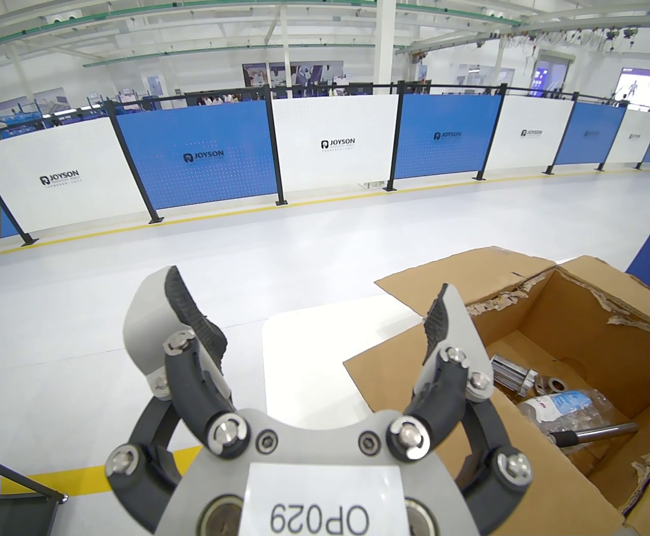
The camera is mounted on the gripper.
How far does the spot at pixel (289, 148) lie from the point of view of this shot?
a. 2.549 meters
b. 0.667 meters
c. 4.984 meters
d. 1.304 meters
a
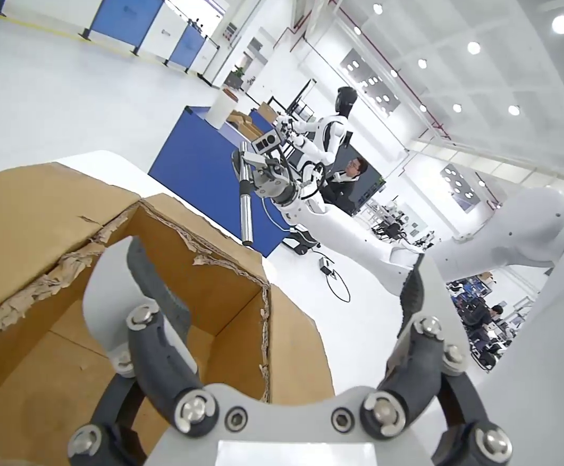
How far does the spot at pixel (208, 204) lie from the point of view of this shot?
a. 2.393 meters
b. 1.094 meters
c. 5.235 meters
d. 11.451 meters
b
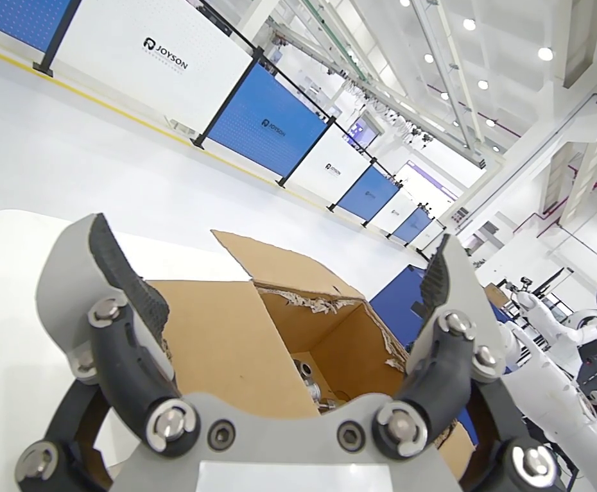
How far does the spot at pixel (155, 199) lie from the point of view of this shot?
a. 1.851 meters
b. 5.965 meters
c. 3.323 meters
a
